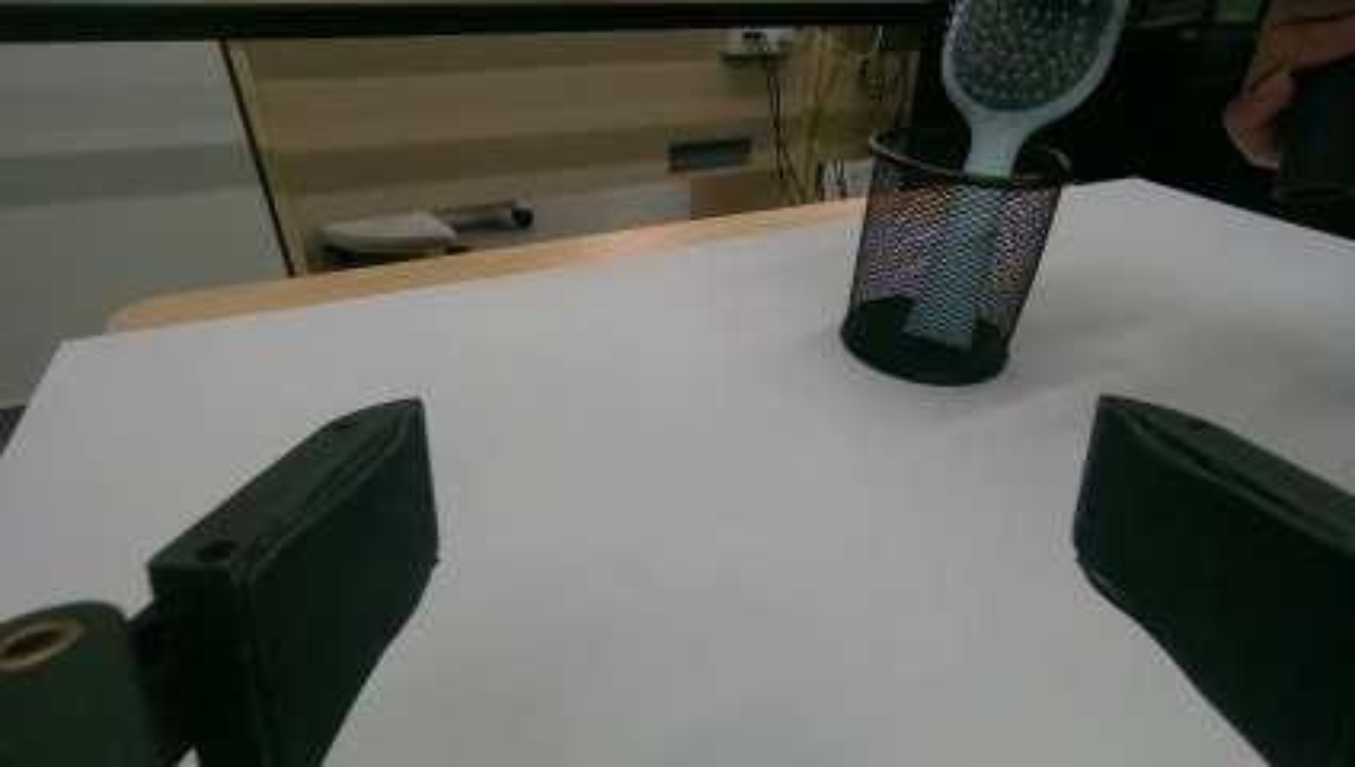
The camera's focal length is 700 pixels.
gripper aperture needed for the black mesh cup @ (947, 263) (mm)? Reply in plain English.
The black mesh cup @ (947, 263) is roughly 78mm across.

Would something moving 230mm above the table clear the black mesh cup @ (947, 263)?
yes

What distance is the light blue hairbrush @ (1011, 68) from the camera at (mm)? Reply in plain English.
The distance between the camera and the light blue hairbrush @ (1011, 68) comes out to 305mm.

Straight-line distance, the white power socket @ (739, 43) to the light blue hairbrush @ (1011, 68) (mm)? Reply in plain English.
From the white power socket @ (739, 43) to the light blue hairbrush @ (1011, 68) it is 1295mm.

